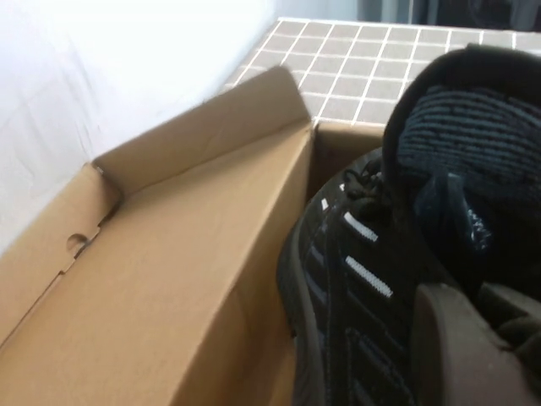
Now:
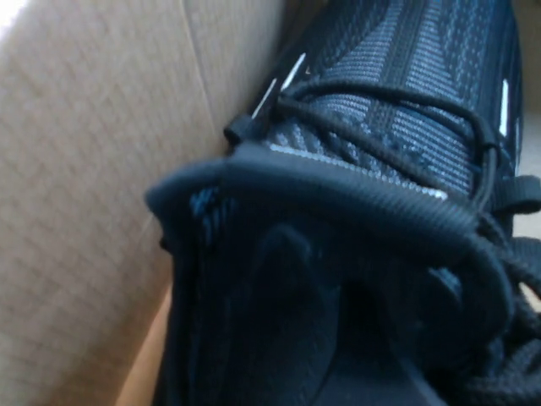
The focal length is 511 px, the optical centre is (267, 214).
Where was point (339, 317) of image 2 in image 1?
moved
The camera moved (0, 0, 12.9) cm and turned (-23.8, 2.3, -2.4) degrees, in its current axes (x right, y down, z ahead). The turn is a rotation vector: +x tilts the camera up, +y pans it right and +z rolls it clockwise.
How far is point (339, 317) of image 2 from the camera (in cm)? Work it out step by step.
In image 1: it moved, so can't triangulate
Depth by eye ≈ 9.1 cm
